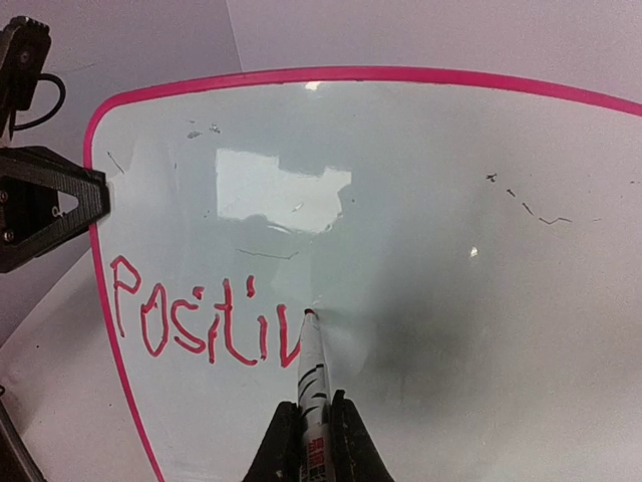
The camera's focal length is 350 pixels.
- How far away from the viewer does the point at (x=602, y=348) sit?
- 0.124 meters.
- what depth is the whiteboard at pixel (x=452, y=180) at
- 0.123 meters.
- Checking: how far is the point at (x=428, y=154) from my camera right now?
- 0.123 meters.
- I need the actual distance from the whiteboard at pixel (x=452, y=180) to the point at (x=35, y=305), not the on-screen one.
- 0.614 meters.
- Quick one: the point at (x=312, y=51) nearer the lens than the point at (x=139, y=256)? Answer yes or no.
- No.
- For this photo, is the point at (x=35, y=305) or the point at (x=340, y=364) closer to the camera?
- The point at (x=340, y=364).
- How far does the camera sit from the point at (x=563, y=199)?
- 0.115 meters.
- How far apart, point to point, are the point at (x=428, y=154) and the point at (x=312, y=51)?
- 0.563 meters.
